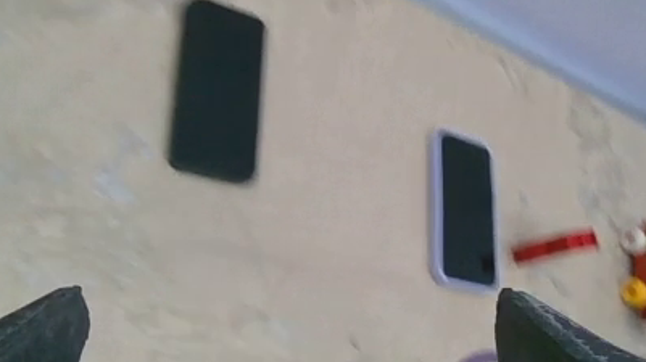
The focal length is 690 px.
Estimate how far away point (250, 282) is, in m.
0.505
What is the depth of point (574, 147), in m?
0.798
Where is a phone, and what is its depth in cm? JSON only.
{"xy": [215, 124], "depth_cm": 51.9}
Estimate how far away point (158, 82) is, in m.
0.508
